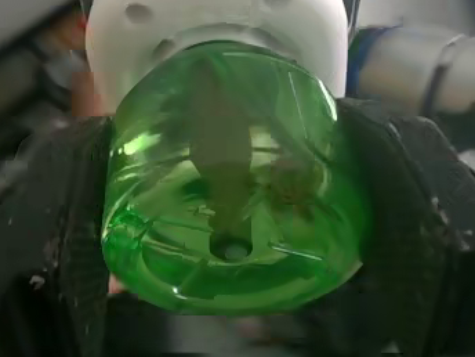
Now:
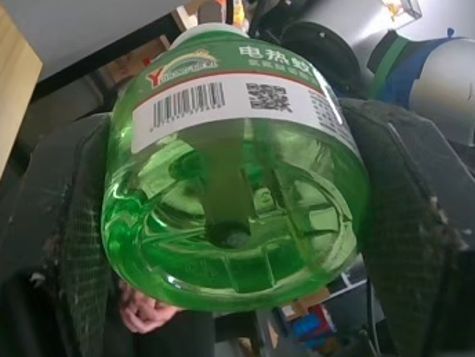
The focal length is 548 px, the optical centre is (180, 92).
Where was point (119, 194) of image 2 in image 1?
moved
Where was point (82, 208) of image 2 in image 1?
on the gripper
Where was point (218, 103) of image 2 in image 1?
moved
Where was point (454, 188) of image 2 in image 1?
on the gripper
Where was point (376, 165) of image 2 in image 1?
on the gripper
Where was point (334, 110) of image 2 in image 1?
on the gripper
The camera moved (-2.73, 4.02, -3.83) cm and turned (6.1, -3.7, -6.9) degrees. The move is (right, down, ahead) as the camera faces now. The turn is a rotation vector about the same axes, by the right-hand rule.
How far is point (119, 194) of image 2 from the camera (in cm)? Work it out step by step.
In image 1: it moved, so can't triangulate
Depth ~ 8.0 cm
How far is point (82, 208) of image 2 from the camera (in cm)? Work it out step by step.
In image 1: it moves with the camera, so can't triangulate
Depth ~ 7.5 cm
